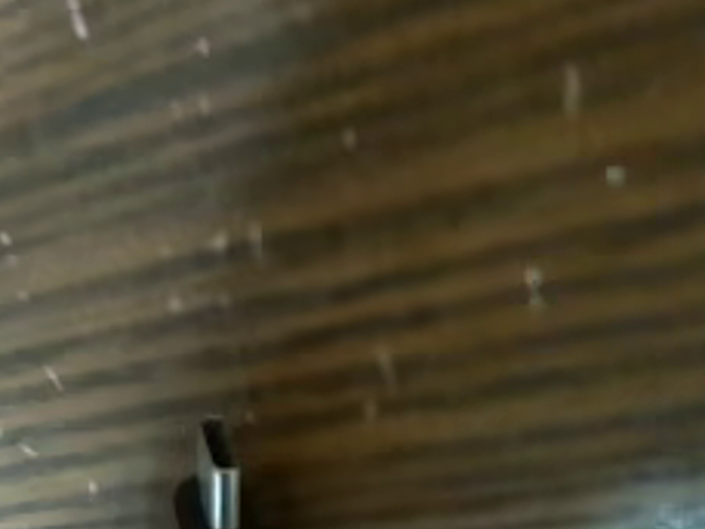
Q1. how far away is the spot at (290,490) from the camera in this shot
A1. ~8.7cm

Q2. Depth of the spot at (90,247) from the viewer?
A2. ~8.1cm

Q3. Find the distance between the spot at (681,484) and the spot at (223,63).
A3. ~4.9cm

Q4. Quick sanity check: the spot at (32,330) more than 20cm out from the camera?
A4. No

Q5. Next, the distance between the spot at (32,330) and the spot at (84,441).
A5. ~1.2cm

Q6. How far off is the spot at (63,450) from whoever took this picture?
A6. ~8.9cm

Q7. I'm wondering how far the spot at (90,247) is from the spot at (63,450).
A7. ~2.1cm

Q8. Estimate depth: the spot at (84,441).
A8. ~8.9cm

